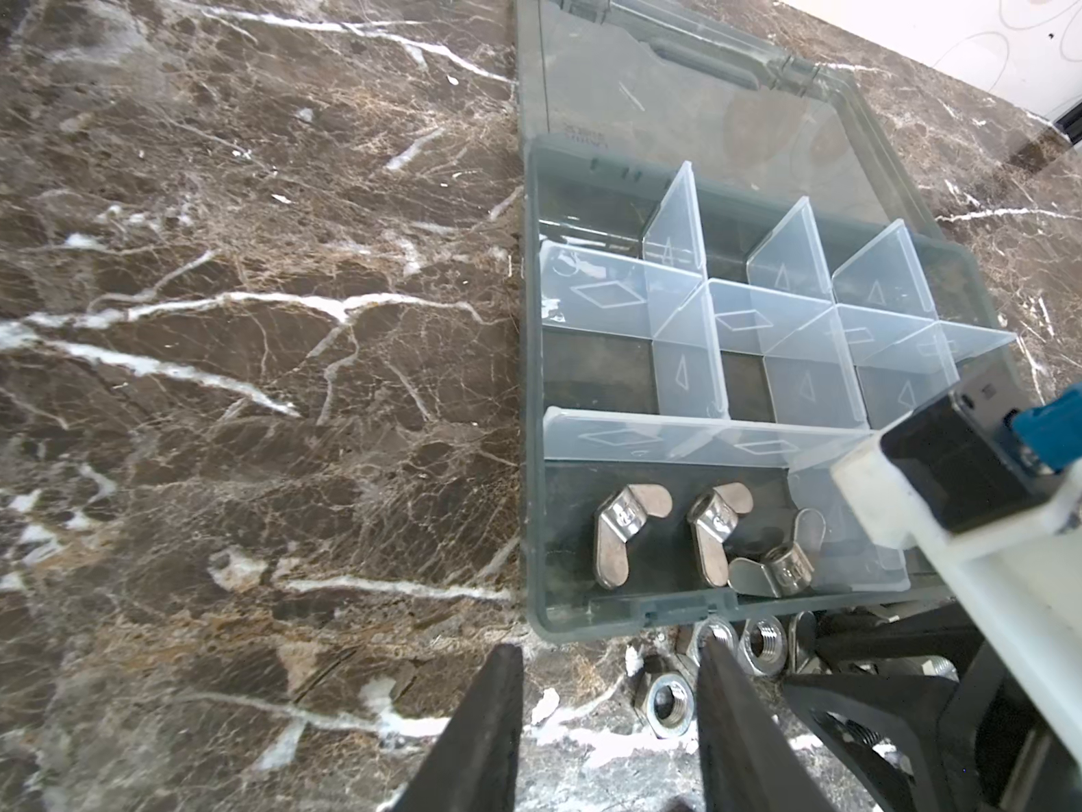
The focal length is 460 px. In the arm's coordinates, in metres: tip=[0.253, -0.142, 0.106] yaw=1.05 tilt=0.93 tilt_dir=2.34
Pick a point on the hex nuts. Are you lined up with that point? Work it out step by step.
Hex nuts: at (667, 701)
Going straight down, the gripper lands at: (515, 654)
Gap right in the image ≈ 0.065 m
Gap up in the image ≈ -0.018 m
Image right, in the arm's axes = (cos(yaw), sin(yaw)) = (cos(1.05), sin(1.05)) = (0.498, 0.867)
Image up, in the arm's axes = (-sin(yaw), cos(yaw)) = (-0.867, 0.498)
Move = gap right × image right + gap up × image up = 0.065 × (0.498, 0.867) + (-0.018) × (-0.867, 0.498) = (0.048, 0.047) m
Target = tip + move = (0.253, -0.142) + (0.048, 0.047) = (0.301, -0.095) m
Length of the move = √(0.048² + 0.047²) = 0.067 m
Lined up (within 0.02 m)? 0.067 ≥ 0.02, so no
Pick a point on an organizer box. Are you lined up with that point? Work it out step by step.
Organizer box: at (535, 357)
Going straight down, the gripper lands at: (515, 654)
Gap right in the image ≈ -0.008 m, after correcting for the viewing angle (in raw pixels, the point is right of the landing spot)
Gap up in the image ≈ 0.096 m
Image right, in the arm's axes = (cos(yaw), sin(yaw)) = (cos(1.05), sin(1.05)) = (0.498, 0.867)
Image up, in the arm's axes = (-sin(yaw), cos(yaw)) = (-0.867, 0.498)
Move = gap right × image right + gap up × image up = -0.008 × (0.498, 0.867) + 0.096 × (-0.867, 0.498) = (-0.087, 0.041) m
Target = tip + move = (0.253, -0.142) + (-0.087, 0.041) = (0.166, -0.101) m
Length of the move = √((-0.087)² + 0.041²) = 0.096 m
Lined up (within 0.02 m)? 0.096 ≥ 0.02, so no
